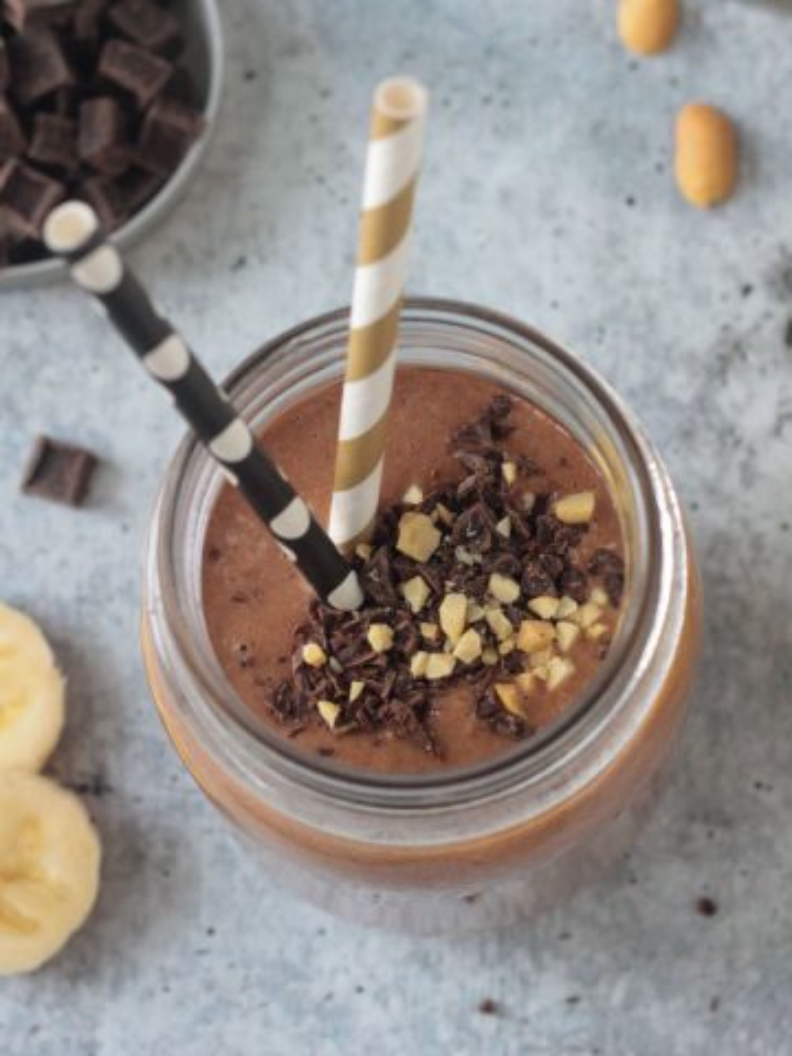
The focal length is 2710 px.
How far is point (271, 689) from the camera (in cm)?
42.3
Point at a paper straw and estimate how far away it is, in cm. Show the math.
Position in the image: (375, 306)
Edge pixels: (348, 548), (401, 78)
Size in pixels = √((401 - 348)² + (548 - 78)²) = 473 px
Actual size ≈ 6.4 cm
Distance from the camera = focal length × actual size / size in pixels = 2710 × 6.4 / 473 = 36.7 cm
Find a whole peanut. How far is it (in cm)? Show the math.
Position in the image: (705, 155)
Edge pixels: (702, 104), (709, 207)
Size in pixels = √((709 - 702)² + (207 - 104)²) = 103 px
Actual size ≈ 2.0 cm
Distance from the camera = focal length × actual size / size in pixels = 2710 × 2.0 / 103 = 52.6 cm
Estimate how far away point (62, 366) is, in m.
0.52
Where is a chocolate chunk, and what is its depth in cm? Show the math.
Position in the image: (168, 135)
Edge pixels: (150, 170), (183, 106)
Size in pixels = √((183 - 150)² + (170 - 106)²) = 72 px
Actual size ≈ 1.4 cm
Distance from the camera = focal length × actual size / size in pixels = 2710 × 1.4 / 72 = 52.7 cm
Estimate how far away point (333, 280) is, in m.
0.52
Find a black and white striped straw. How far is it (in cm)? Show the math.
Position in the image: (199, 401)
Edge pixels: (58, 207), (353, 608)
Size in pixels = √((353 - 58)² + (608 - 207)²) = 498 px
Actual size ≈ 6.6 cm
Distance from the camera = focal length × actual size / size in pixels = 2710 × 6.6 / 498 = 35.9 cm
